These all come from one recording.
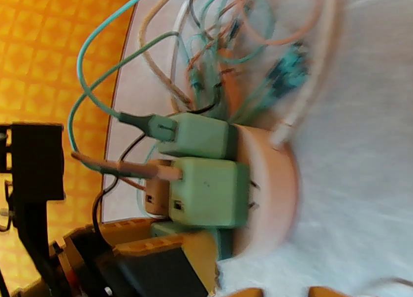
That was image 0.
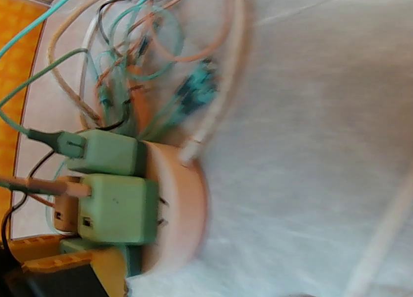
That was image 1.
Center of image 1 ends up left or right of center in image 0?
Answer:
right
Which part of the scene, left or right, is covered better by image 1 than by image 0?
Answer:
right
